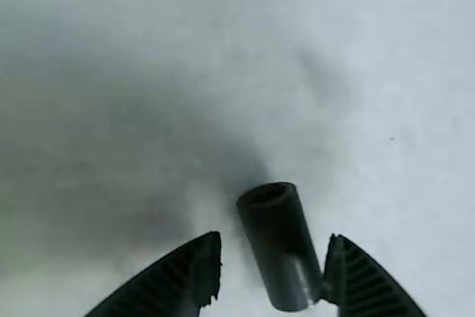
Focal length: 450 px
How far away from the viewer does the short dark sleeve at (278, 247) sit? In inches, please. Maybe 4.6 inches.
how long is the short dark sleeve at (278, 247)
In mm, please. Best guess, 34 millimetres.
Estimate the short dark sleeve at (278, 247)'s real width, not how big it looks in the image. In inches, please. I'd put it at 0.6 inches.
